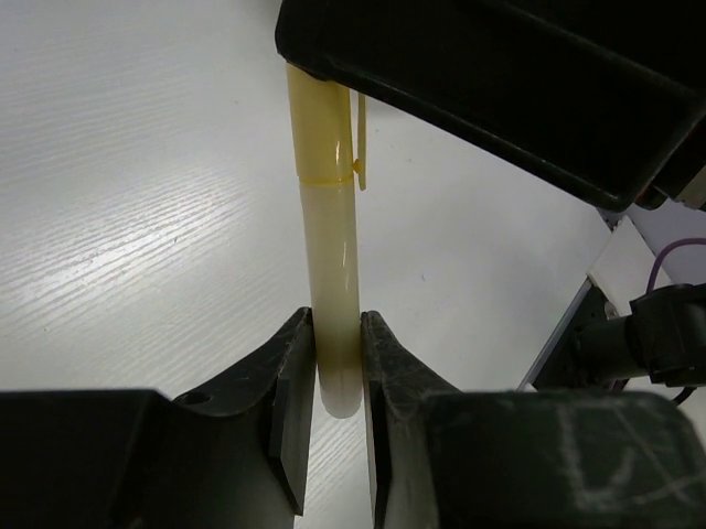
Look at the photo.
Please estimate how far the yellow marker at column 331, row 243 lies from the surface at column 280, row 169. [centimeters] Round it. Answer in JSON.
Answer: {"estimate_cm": 25}
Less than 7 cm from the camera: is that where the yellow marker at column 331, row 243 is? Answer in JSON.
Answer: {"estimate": false}
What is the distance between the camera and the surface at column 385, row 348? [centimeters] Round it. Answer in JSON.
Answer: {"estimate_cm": 10}
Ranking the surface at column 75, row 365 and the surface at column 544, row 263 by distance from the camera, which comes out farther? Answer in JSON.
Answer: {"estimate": "surface at column 544, row 263"}
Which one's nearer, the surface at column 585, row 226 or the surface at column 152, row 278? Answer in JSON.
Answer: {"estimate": "surface at column 152, row 278"}
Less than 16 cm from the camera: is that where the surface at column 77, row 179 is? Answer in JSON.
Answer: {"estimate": false}
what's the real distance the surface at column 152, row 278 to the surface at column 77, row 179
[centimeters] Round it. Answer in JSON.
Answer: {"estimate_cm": 8}
